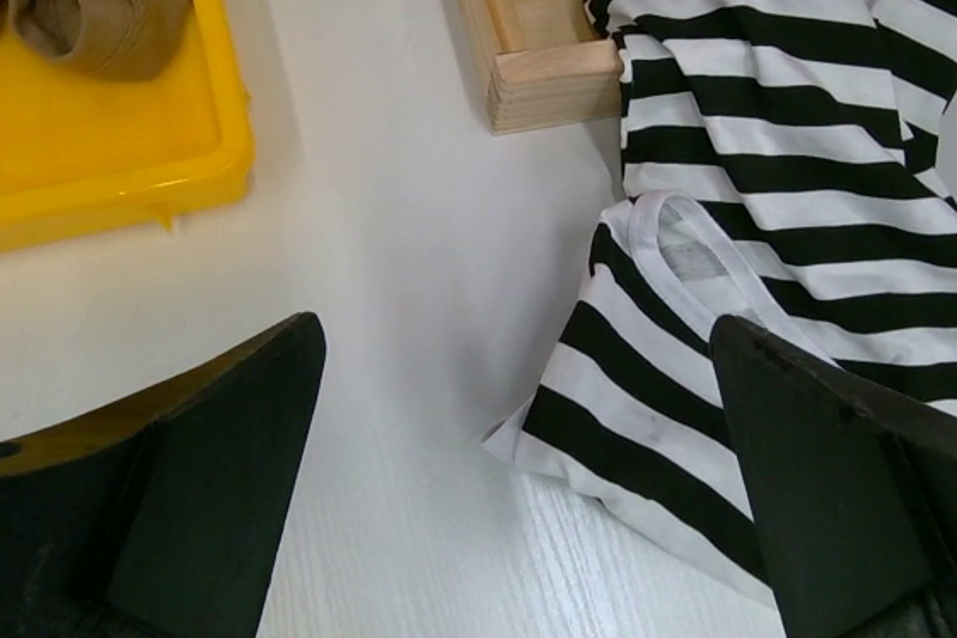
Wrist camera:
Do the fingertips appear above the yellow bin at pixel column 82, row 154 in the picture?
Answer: No
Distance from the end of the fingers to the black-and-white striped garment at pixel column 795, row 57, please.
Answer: About 24 cm
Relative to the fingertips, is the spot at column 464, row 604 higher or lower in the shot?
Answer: Lower
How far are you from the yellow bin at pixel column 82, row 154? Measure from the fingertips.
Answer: About 28 cm
